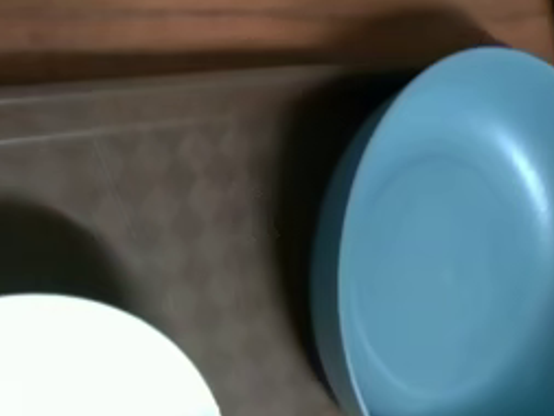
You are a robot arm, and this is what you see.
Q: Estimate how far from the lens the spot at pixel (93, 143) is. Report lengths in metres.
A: 0.256 metres
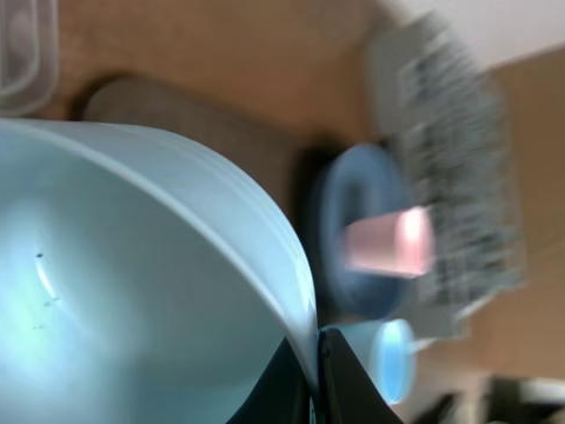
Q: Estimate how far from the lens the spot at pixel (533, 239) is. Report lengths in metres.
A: 0.908 metres
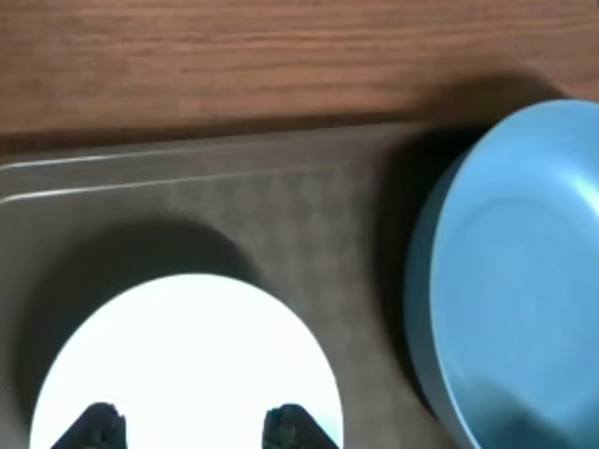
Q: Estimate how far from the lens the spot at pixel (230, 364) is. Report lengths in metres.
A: 0.283 metres
